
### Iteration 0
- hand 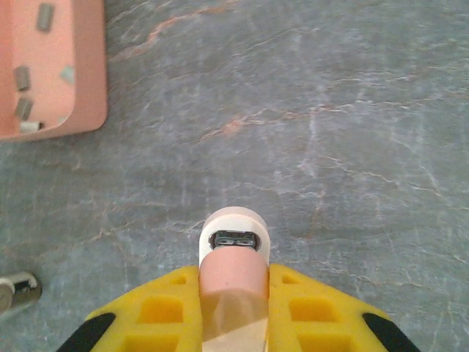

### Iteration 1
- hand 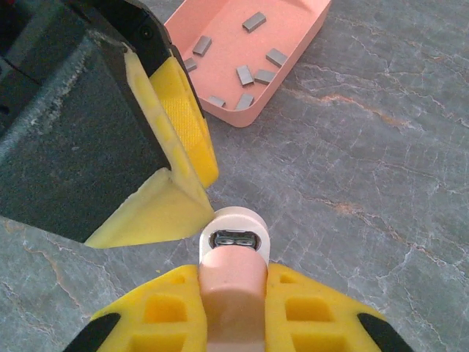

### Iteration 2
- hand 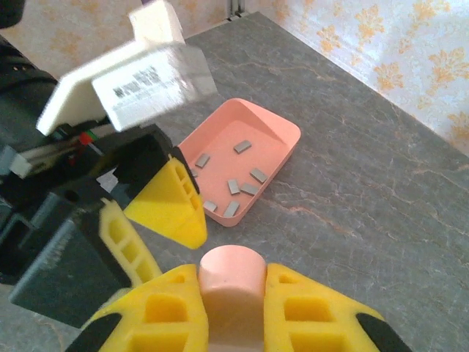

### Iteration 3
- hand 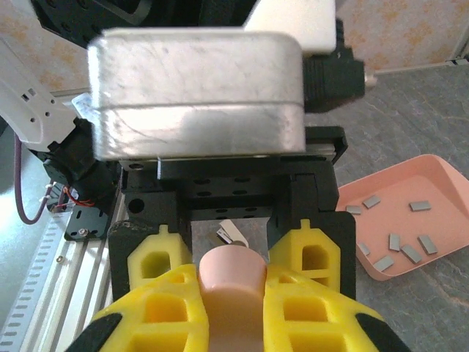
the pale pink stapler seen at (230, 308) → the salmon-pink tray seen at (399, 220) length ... 41.3 cm
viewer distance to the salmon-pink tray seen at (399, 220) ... 40.4 cm
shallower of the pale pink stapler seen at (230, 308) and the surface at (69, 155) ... The pale pink stapler seen at (230, 308)
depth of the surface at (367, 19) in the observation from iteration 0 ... 20.0 cm
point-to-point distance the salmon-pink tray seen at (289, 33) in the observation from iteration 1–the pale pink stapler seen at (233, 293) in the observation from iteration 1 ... 31.3 cm
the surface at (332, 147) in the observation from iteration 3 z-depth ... 12.6 cm
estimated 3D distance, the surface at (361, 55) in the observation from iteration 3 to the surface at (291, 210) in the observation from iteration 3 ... 67.3 cm
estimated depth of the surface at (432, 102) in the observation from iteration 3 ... 53.6 cm
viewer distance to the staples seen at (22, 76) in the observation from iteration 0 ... 28.9 cm
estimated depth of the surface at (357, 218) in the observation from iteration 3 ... 41.5 cm
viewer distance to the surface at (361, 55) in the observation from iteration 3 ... 65.8 cm
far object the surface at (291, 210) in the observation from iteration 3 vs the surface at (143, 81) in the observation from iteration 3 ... The surface at (291, 210) in the observation from iteration 3
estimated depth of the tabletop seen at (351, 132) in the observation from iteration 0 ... 20.0 cm
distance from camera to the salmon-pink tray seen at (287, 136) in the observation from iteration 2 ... 43.7 cm
